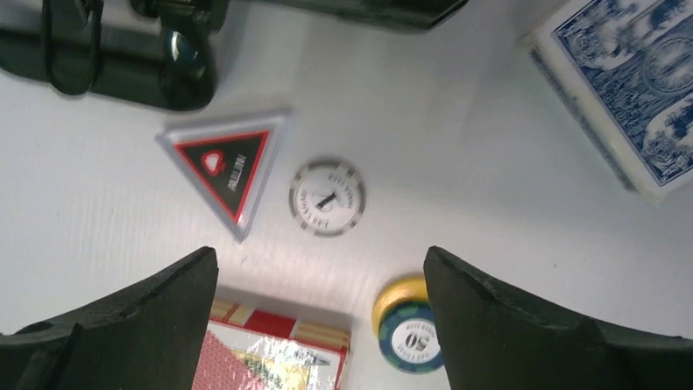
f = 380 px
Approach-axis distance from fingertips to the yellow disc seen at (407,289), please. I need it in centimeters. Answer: 1.2cm
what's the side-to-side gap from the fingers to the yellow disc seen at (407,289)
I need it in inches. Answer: 1.8in right
